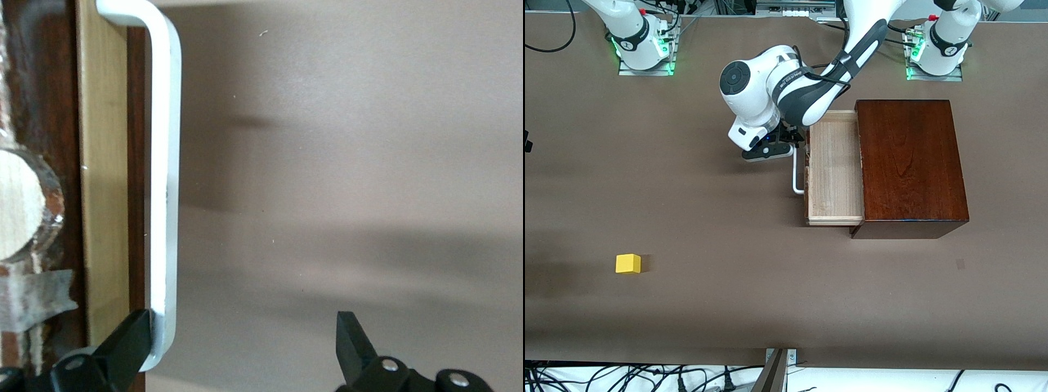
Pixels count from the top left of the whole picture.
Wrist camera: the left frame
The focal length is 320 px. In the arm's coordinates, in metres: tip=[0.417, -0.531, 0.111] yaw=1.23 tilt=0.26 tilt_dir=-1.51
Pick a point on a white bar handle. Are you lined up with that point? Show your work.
White bar handle: pixel (161, 187)
Going straight down, the gripper lands at: (284, 244)
Gap right in the image: about -0.027 m
Gap up in the image: about 0.072 m
Image right, in the arm's axes = (cos(yaw), sin(yaw)) = (cos(1.23), sin(1.23)) = (0.334, 0.942)
Image up, in the arm's axes = (-sin(yaw), cos(yaw)) = (-0.942, 0.334)
Move = gap right * image right + gap up * image up = -0.027 * (0.334, 0.942) + 0.072 * (-0.942, 0.334) = (-0.077, -0.001) m
New position = tip + move = (0.417, -0.531) + (-0.077, -0.001) = (0.340, -0.532) m
Distance to move = sqrt((-0.077)^2 + (-0.001)^2) = 0.077 m
Lined up (within 0.02 m)? 0.077 >= 0.02, so no
